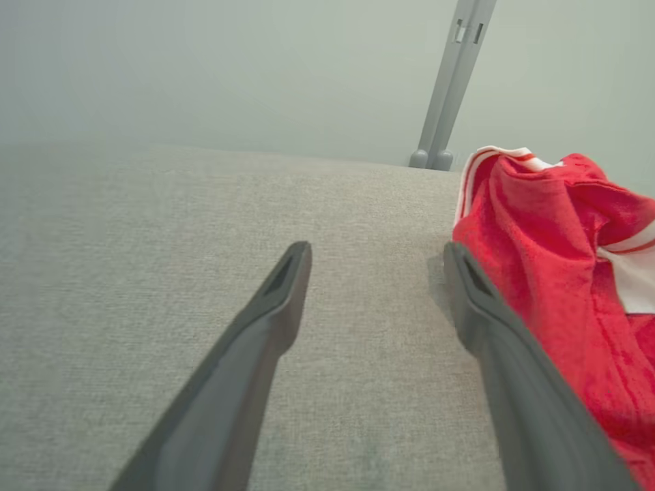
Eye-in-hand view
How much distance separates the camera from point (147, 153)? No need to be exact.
Estimated at 13 inches.
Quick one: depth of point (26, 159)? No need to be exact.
I'd estimate 12 inches.
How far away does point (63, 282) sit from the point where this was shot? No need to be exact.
That's 9 inches.
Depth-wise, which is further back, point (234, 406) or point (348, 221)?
Point (348, 221) sits farther back.
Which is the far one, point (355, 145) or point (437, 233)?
Probably point (355, 145).
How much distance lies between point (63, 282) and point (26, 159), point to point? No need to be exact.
I get 7 inches.
